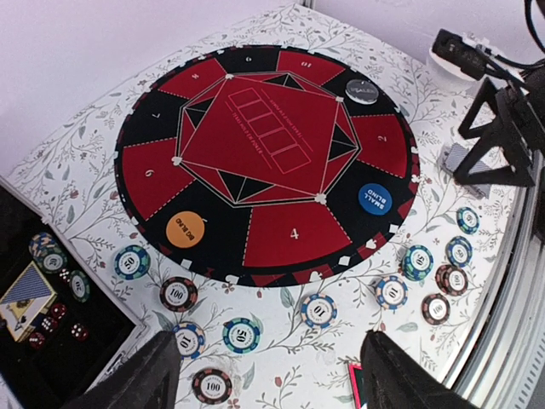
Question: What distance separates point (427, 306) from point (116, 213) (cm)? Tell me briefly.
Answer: Straight line: 41.7 cm.

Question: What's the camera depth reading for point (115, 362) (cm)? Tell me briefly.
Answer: Its depth is about 23.8 cm.

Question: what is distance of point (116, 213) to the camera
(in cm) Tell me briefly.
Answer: Looks like 35.6 cm.

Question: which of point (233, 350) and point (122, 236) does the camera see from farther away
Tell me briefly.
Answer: Point (122, 236), I'd say.

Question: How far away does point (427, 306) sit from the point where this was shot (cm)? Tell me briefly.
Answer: Roughly 30.0 cm from the viewpoint.

